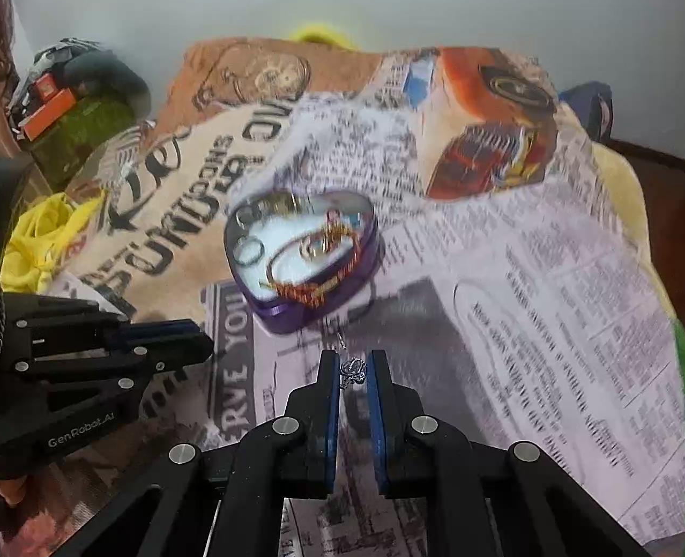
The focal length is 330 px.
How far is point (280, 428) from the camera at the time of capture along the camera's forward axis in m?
0.08

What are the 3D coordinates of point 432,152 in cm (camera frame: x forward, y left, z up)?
(26.4, -7.7, 10.9)

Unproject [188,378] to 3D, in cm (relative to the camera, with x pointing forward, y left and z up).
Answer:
(17.4, 9.0, -5.9)

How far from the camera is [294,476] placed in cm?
6.8

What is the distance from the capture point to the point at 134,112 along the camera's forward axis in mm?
1362

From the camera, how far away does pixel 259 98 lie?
1.538ft

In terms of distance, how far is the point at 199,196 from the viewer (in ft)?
0.94

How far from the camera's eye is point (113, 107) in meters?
1.20

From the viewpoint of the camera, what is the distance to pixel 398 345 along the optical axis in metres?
0.17

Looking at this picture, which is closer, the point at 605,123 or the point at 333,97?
the point at 333,97

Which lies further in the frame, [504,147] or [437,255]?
[504,147]

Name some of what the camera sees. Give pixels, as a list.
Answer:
- silver earring [352, 369]

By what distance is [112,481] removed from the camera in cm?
11.2

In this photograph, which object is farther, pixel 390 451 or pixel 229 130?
pixel 229 130

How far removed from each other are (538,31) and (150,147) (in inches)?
54.92

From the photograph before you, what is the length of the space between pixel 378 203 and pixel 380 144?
62 millimetres

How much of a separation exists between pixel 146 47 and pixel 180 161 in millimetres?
1456

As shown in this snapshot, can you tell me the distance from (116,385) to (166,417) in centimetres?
5.6
